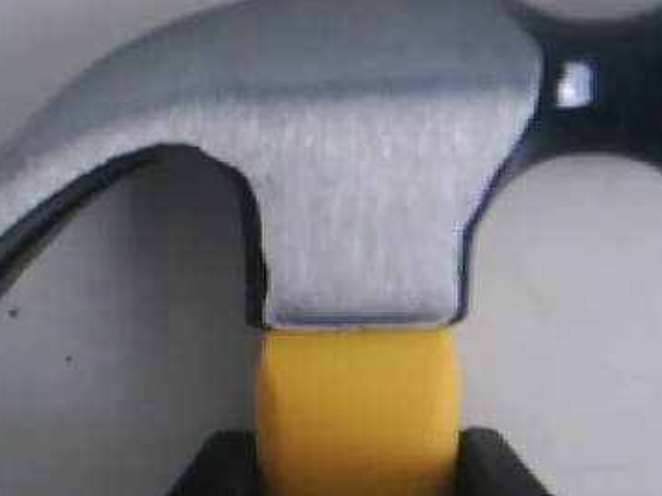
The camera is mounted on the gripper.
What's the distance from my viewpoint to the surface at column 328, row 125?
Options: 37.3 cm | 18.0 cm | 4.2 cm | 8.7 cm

8.7 cm

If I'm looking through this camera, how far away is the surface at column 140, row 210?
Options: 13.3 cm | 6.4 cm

13.3 cm

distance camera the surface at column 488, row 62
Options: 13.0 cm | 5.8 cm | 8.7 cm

8.7 cm

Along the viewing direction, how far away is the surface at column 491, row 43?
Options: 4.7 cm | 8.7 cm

8.7 cm

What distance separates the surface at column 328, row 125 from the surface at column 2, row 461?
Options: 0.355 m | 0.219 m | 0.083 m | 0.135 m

0.083 m

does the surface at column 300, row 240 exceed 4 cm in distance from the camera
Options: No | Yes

Yes

